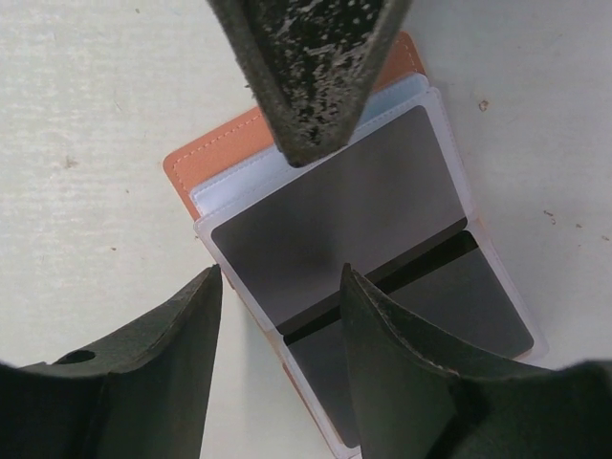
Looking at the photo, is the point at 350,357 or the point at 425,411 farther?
the point at 350,357

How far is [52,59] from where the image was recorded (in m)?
0.141

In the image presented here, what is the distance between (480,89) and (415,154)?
44mm

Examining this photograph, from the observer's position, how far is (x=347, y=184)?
0.148 meters

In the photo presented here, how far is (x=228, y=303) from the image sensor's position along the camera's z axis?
0.173 meters

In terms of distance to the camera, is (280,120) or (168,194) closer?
(280,120)

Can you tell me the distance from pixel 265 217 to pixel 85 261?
7.7 cm

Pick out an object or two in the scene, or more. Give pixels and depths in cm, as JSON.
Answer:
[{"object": "bench", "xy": [20, 115], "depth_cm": 14.4}, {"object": "card holder", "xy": [205, 163], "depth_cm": 15.5}]

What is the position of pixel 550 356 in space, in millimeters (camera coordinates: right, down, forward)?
(117, 61, 202)

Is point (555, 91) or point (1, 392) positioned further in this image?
point (555, 91)

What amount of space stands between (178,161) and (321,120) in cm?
9.5

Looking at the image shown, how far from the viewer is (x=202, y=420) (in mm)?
112

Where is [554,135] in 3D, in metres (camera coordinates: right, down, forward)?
(0.102, -0.039, 0.174)

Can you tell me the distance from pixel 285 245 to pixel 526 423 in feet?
0.367

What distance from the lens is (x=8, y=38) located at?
137 mm

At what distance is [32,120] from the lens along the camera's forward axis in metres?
0.145

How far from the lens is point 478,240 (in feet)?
0.549

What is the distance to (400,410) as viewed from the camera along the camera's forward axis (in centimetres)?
7.6
